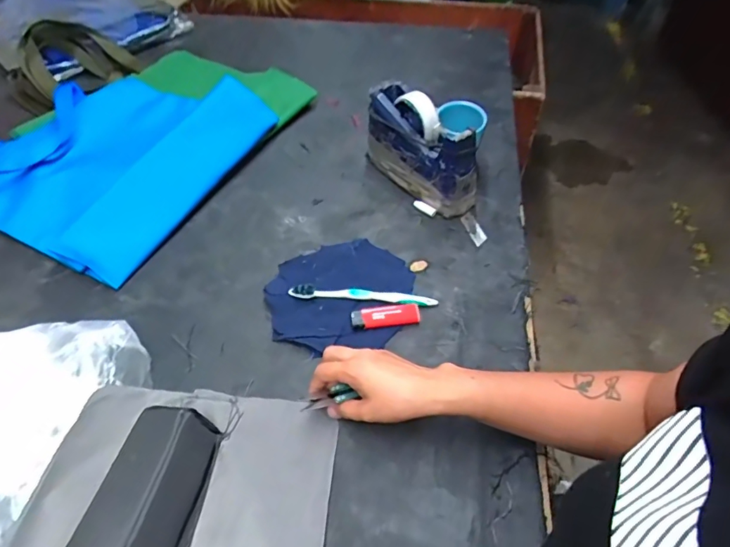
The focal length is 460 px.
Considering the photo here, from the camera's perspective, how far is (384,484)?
16.98 inches

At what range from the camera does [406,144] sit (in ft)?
2.134

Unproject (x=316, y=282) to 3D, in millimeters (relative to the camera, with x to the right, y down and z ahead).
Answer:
(-61, 12, 569)

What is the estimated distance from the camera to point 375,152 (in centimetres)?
71.7

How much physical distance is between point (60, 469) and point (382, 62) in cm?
91.2

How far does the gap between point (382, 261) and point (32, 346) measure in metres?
0.418

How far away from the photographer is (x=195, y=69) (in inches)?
35.88

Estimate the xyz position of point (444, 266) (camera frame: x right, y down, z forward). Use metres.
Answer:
(0.105, -0.009, 0.601)

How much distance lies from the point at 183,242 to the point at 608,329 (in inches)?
54.04

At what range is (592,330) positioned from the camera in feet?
4.928

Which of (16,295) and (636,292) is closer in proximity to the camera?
(16,295)

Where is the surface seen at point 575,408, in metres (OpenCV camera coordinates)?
(0.182, 0.117, 0.397)

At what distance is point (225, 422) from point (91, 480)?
0.126 metres

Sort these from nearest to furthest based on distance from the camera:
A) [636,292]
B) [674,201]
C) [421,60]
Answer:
[421,60]
[636,292]
[674,201]

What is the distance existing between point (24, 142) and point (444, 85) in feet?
2.408

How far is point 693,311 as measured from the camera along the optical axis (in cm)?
156.1

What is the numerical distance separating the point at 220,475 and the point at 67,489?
0.455 ft

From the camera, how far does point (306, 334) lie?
53.5 centimetres

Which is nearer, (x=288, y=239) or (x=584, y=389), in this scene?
(x=584, y=389)

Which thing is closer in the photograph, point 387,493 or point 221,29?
point 387,493

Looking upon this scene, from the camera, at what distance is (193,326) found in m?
0.554

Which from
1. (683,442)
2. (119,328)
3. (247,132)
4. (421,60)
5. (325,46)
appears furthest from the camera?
(325,46)

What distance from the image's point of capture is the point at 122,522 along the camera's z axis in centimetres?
36.1
